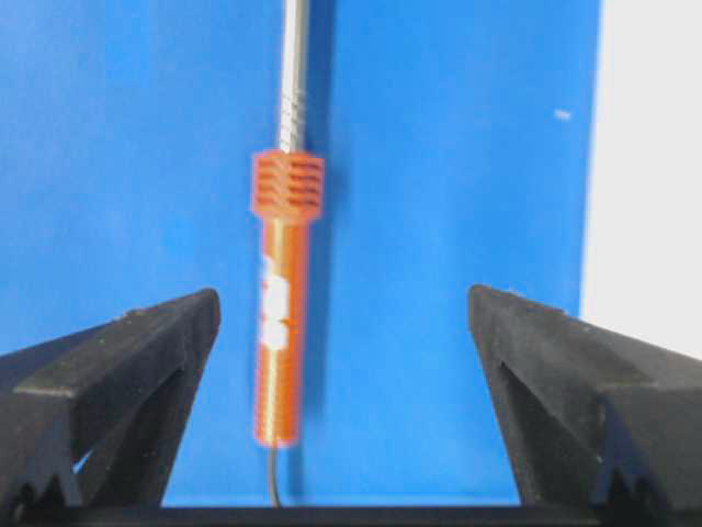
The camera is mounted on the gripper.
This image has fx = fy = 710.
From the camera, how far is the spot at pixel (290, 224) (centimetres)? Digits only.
24
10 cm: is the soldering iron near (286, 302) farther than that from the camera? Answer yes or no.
yes
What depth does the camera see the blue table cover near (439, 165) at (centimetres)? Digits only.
26
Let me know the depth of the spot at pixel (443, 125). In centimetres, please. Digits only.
26
